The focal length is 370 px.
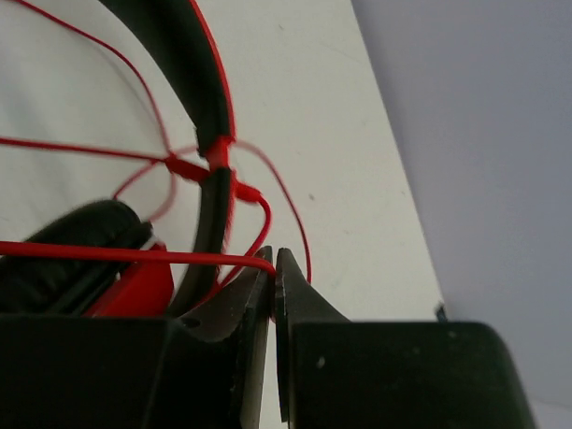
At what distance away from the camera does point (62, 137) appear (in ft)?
0.911

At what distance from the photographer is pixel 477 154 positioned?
50.3 cm

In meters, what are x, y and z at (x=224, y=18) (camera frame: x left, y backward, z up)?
(0.065, -0.388, 0.208)

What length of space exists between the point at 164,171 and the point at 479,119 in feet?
1.345

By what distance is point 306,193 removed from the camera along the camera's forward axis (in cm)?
42.9

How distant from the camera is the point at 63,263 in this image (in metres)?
0.103

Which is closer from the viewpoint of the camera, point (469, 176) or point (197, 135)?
point (197, 135)

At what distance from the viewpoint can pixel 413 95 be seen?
53.5 cm

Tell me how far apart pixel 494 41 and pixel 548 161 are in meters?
0.162

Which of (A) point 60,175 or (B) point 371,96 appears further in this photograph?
(B) point 371,96

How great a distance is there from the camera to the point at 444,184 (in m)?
0.551

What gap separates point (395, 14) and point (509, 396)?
58.1 cm

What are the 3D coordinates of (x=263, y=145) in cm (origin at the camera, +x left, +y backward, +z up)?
(2.5, -39.9, 7.5)

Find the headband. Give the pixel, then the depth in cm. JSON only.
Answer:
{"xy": [202, 90], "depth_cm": 14.1}

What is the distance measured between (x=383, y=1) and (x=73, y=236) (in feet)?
1.807

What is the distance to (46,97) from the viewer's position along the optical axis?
274 mm

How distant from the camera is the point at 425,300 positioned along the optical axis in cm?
56.1

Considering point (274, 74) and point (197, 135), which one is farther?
point (274, 74)

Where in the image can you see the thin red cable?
(112,252)
